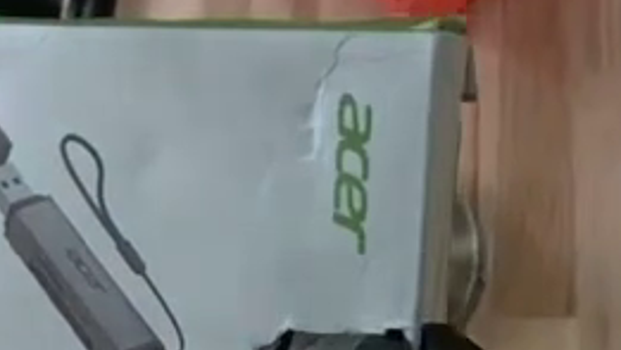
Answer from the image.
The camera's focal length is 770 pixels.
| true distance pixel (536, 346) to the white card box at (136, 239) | 25.6cm |
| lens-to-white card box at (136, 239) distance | 12.1cm |
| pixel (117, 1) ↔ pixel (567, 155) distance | 30.4cm |
